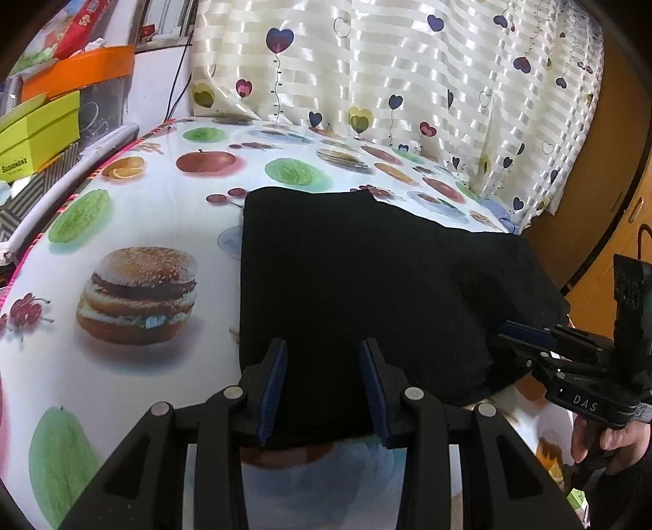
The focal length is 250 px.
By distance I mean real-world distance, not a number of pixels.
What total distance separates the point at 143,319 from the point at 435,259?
0.796ft

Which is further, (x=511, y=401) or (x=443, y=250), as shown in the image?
(x=443, y=250)

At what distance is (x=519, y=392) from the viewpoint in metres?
0.153

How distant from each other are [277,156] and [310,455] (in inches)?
14.14

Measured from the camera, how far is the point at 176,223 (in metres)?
0.187

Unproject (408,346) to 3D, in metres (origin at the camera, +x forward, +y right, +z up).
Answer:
(0.152, 0.056, -0.043)

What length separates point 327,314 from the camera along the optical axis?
0.153 meters

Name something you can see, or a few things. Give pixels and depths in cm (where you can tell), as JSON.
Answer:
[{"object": "food-print cloth", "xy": [135, 228], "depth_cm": 16.9}, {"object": "wooden door", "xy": [603, 171]}, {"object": "heart-print curtain", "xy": [408, 73], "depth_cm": 43.2}]

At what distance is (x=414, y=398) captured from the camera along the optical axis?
74 mm

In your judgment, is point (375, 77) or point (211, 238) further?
point (375, 77)

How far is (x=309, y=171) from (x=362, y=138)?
14.91 inches

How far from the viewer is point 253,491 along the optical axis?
0.270 ft

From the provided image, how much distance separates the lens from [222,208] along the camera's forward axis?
0.215 m

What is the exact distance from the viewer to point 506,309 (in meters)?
0.203

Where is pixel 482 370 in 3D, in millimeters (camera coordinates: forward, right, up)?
(151, 120, -67)

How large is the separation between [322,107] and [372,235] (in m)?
0.471

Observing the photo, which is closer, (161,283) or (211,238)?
(161,283)

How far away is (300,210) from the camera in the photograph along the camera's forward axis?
0.213 meters
